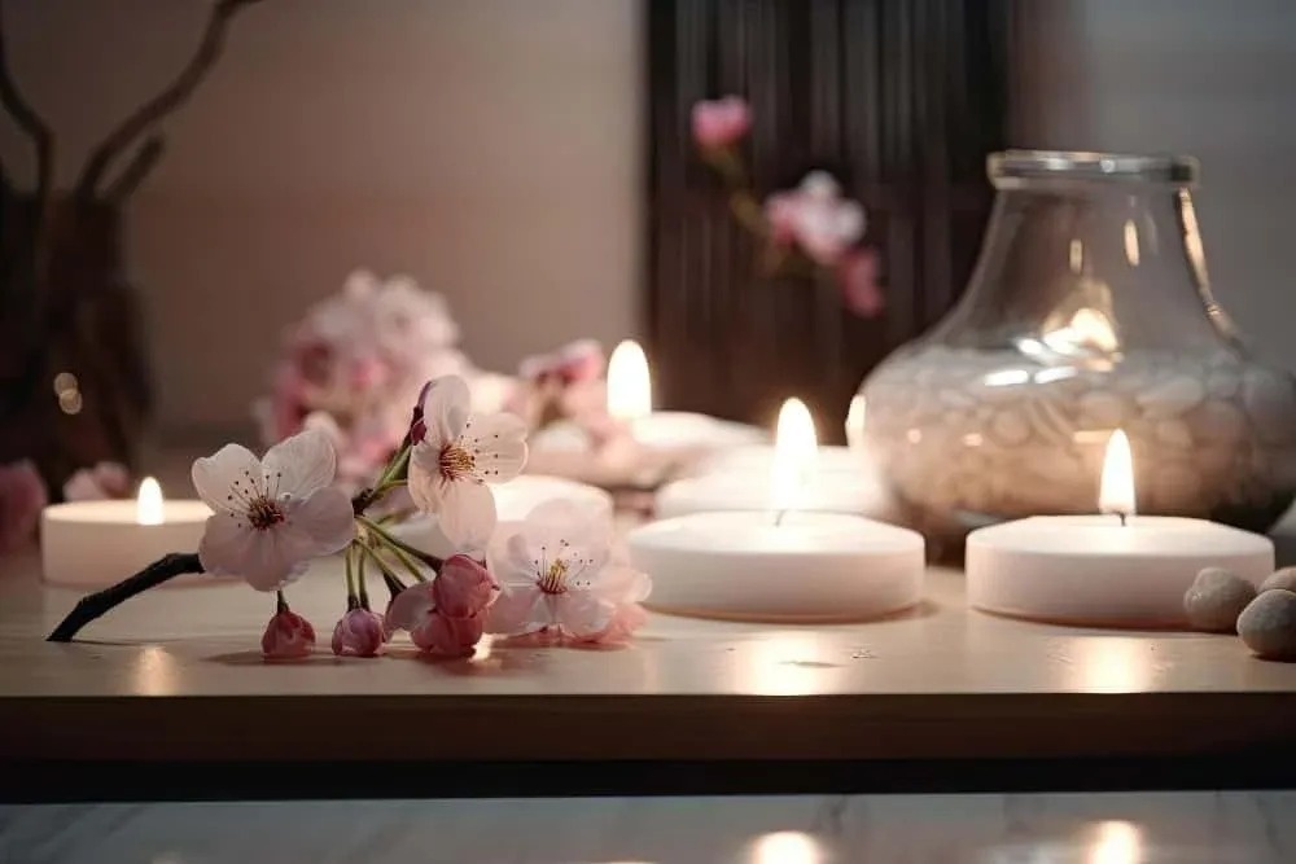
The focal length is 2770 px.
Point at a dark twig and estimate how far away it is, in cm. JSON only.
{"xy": [125, 592], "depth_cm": 49.3}
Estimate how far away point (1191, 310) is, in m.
0.615
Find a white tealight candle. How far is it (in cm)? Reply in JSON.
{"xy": [1104, 560], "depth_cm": 52.8}
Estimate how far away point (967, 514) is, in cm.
60.6
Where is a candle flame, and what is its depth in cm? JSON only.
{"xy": [792, 455], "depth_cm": 58.5}
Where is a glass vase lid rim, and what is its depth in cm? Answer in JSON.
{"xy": [1091, 166], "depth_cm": 61.9}
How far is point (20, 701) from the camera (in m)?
0.443
